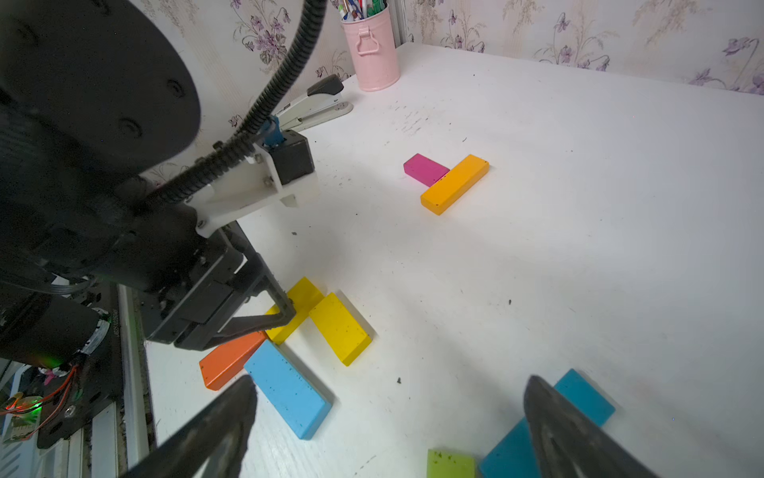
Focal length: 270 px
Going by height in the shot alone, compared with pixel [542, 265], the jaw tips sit lower.
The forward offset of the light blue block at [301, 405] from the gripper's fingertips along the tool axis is 71 millimeters.
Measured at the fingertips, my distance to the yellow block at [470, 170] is 287 millimeters.
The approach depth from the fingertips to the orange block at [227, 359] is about 112 millimeters.
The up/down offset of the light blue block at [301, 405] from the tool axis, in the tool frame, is 117 millimeters down.
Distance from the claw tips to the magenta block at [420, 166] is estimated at 298 millimeters.
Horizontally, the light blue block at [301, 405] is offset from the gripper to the left.
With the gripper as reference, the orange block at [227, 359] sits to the left.
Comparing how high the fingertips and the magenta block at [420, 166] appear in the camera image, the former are lower.
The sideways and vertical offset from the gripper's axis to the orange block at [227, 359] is 147 millimeters left and 118 millimeters down.
